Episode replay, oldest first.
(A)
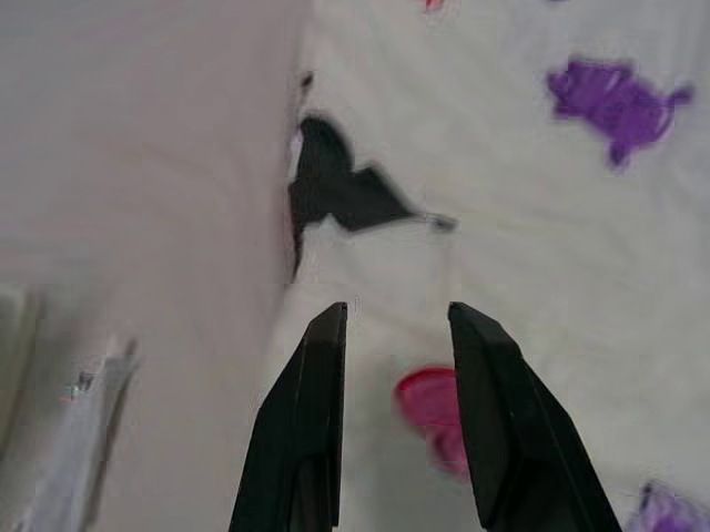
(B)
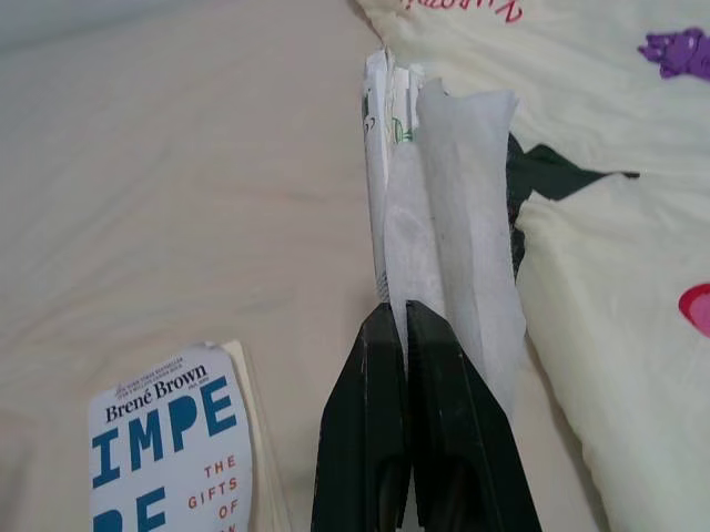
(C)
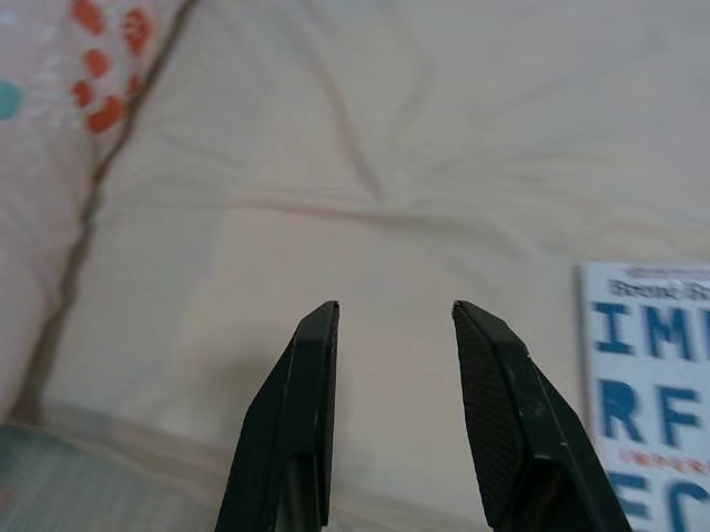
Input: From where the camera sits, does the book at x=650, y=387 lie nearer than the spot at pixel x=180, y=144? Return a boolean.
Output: true
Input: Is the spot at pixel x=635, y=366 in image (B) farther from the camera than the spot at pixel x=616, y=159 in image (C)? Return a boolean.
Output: false
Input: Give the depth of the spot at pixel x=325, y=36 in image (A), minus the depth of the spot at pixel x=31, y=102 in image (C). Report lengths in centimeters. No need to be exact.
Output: 13 centimeters
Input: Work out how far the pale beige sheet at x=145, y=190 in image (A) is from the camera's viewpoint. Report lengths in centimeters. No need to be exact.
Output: 45 centimeters
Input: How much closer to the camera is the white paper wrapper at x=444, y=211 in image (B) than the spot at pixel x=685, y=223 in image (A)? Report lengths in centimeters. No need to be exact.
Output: 19 centimeters
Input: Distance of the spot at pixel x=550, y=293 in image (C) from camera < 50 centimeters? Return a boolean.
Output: true
